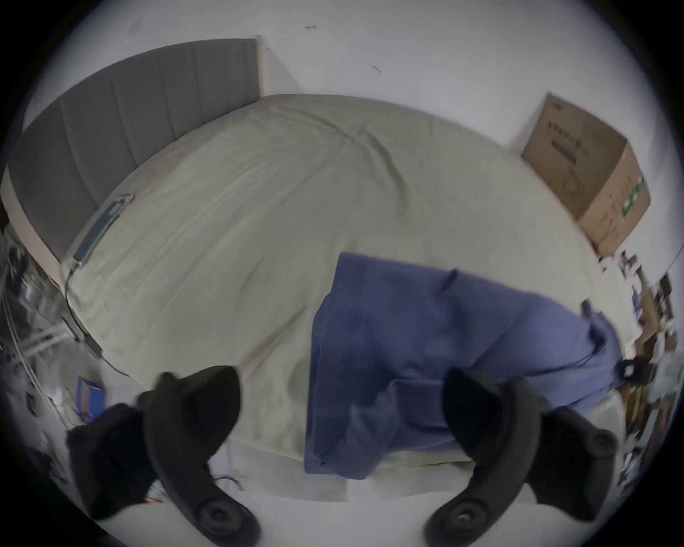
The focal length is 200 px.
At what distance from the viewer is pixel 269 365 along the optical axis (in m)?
0.131

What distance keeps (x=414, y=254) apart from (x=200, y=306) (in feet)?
0.689

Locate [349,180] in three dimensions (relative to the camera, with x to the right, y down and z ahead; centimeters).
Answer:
(1.0, -13.0, 26.2)

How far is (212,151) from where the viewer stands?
31.3 centimetres

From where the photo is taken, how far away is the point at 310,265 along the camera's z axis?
0.181 metres

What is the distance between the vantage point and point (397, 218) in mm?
229

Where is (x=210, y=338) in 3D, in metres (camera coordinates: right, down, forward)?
(-0.105, 0.051, 0.134)

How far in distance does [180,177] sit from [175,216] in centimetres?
12.9

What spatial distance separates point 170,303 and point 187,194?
0.187m

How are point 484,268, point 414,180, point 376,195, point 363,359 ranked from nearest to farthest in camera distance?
point 363,359 → point 484,268 → point 376,195 → point 414,180

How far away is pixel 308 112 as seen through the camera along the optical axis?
0.477m

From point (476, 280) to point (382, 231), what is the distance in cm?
11.6

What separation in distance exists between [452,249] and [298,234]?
0.567 feet

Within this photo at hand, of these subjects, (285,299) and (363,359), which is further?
(285,299)

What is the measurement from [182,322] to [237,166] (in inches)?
10.27

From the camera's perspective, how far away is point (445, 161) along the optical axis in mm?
355

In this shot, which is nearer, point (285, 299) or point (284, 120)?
point (285, 299)

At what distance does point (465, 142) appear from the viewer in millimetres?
500

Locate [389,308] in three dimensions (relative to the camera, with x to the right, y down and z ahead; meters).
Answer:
(0.039, 0.028, 0.161)

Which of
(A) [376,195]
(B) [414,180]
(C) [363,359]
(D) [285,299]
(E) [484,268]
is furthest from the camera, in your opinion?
(B) [414,180]

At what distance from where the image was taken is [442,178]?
30.6 centimetres

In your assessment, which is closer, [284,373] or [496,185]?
[284,373]

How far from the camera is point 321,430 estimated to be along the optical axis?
11.1 cm
